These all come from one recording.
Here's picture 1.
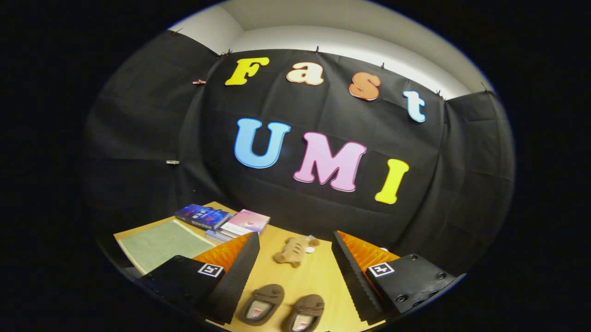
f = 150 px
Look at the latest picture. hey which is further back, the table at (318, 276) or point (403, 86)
Point (403, 86).
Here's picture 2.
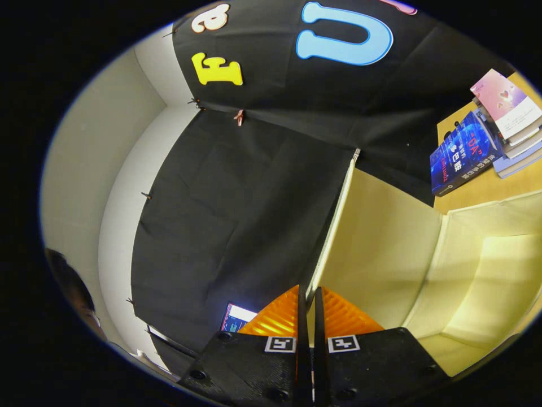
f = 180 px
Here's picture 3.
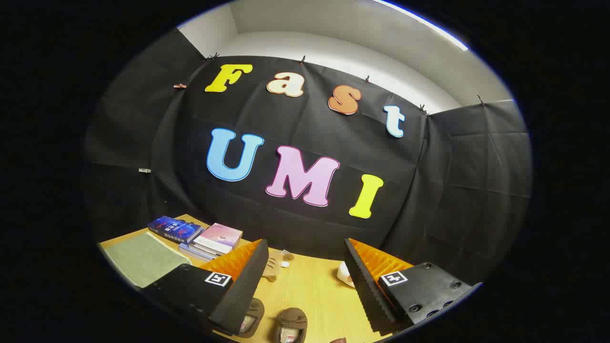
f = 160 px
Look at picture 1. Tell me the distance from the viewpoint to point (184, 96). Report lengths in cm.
Approx. 77.7 centimetres.
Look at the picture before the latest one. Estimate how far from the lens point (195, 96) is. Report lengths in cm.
Approx. 113.7 centimetres.
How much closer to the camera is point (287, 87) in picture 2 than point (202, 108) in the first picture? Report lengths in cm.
19.3 centimetres.
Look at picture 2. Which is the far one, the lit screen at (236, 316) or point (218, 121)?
Point (218, 121).
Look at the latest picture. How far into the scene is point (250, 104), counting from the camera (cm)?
Approx. 83.9 centimetres.
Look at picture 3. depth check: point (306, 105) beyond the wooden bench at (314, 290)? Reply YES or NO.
YES.
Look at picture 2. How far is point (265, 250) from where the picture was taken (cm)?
Approx. 81.1 centimetres.
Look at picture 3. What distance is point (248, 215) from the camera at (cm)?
Approx. 83.3 centimetres.
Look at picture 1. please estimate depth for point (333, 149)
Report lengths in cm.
Approx. 83.3 centimetres.
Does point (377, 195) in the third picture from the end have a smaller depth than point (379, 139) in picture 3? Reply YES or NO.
YES.
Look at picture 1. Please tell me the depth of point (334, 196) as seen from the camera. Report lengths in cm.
Approx. 84.1 centimetres.
